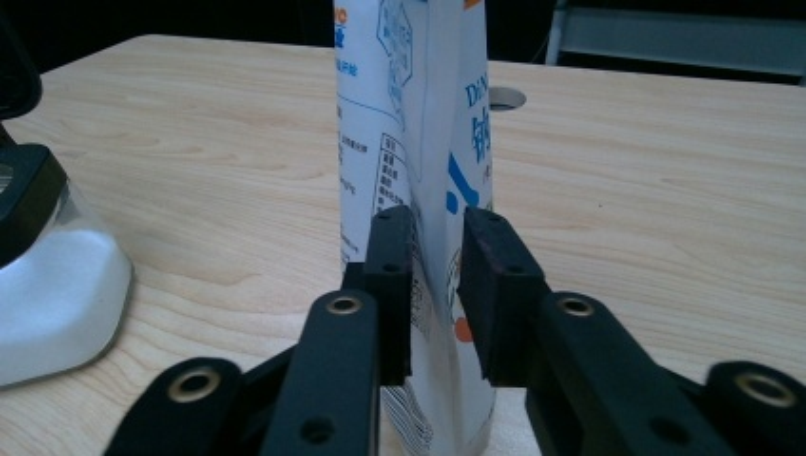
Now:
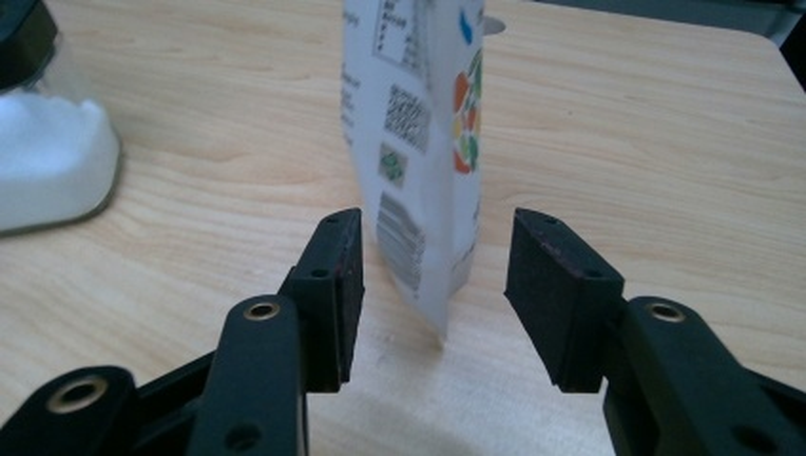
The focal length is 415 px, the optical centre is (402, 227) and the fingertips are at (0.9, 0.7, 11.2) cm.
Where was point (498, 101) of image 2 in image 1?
[519, 194]
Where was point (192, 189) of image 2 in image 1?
[198, 321]
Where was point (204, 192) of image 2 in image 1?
[210, 326]
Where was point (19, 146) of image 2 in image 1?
[24, 303]
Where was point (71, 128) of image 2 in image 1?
[76, 274]
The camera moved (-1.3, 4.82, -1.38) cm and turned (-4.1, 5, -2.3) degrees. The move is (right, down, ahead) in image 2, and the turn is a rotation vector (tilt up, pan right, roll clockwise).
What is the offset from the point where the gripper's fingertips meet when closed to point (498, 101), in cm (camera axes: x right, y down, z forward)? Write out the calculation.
Match in image 1: (519, 194)
Lens distortion: small
Corrected for the turn = (519, 194) rotated by (4.1, -5, 2.3) degrees = (483, 169)
Shift in y = 169 - 101 = 68 px
Pixels from centre = 169 - 227 = -58 px
Depth = (focal length * move down - pixels from centre * move ahead) / shift = (415 * 4.82 - (-58) * (-1.38)) / 68 = (2000.3 - 80.04) / 68 = 1920.26 / 68 = 28.2 cm
Right of the camera = (x - centre x) * depth / focal length = (498 - 402) * 28.2 / 415 = 6.5 cm
Down from the camera = (y - centre y) * depth / focal length = (101 - 227) * 28.2 / 415 = -8.6 cm
From the fingertips = (right, down, depth) - fingertips = (6.5, -8.6, 28.2) - (0.9, 0.7, 11.2) = (5.6, -9.3, 17.0) cm
Would the fingertips close on that exact spot? no
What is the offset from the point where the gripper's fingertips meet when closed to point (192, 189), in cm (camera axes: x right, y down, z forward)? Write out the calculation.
Match in image 1: (198, 321)
Lens distortion: small
Corrected for the turn = (198, 321) rotated by (4.1, -5, 2.3) degrees = (151, 285)
Shift in y = 285 - 189 = 96 px
Pixels from centre = 285 - 227 = 58 px
Depth = (focal length * move down - pixels from centre * move ahead) / shift = (415 * 4.82 - 58 * (-1.38)) / 96 = (2000.3 - (-80.04)) / 96 = 2080.34 / 96 = 21.7 cm
Right of the camera = (x - centre x) * depth / focal length = (192 - 402) * 21.7 / 415 = -11.0 cm
Down from the camera = (y - centre y) * depth / focal length = (189 - 227) * 21.7 / 415 = -2.0 cm
From the fingertips = (right, down, depth) - fingertips = (-11.0, -2.0, 21.7) - (0.9, 0.7, 11.2) = (-11.9, -2.7, 10.5) cm
Would the fingertips close on that exact spot? no
